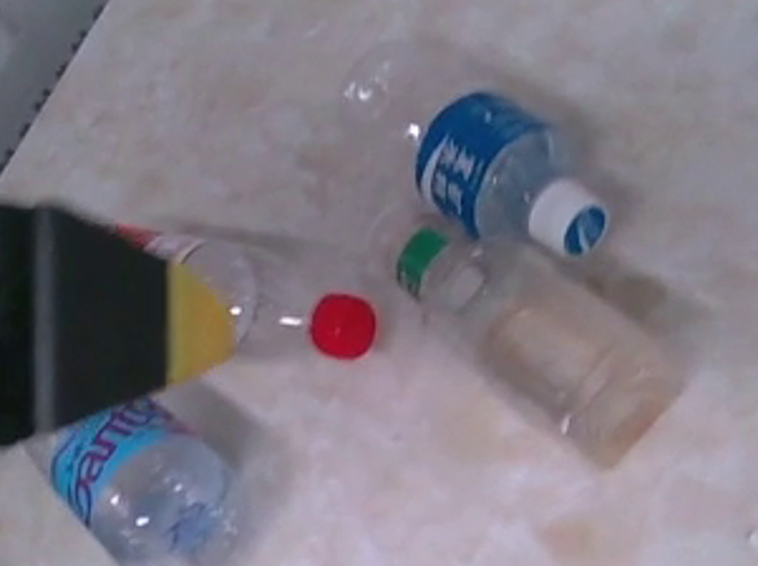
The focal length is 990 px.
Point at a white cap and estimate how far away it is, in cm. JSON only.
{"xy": [565, 215], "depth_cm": 43.3}
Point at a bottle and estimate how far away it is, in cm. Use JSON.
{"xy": [464, 116], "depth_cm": 45.7}
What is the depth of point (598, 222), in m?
0.44
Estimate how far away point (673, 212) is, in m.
0.46
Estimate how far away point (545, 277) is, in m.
0.43
